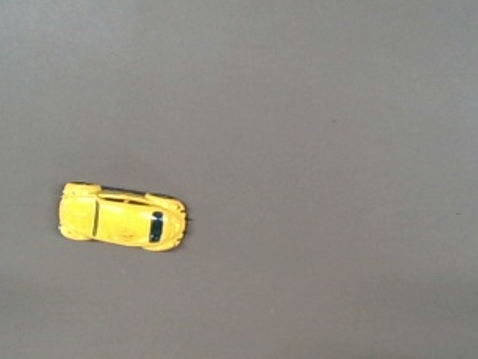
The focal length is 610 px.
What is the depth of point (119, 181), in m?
0.521
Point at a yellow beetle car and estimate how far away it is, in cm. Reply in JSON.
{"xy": [94, 212], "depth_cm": 49.1}
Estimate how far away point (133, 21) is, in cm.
49.9
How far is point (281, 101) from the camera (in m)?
0.501
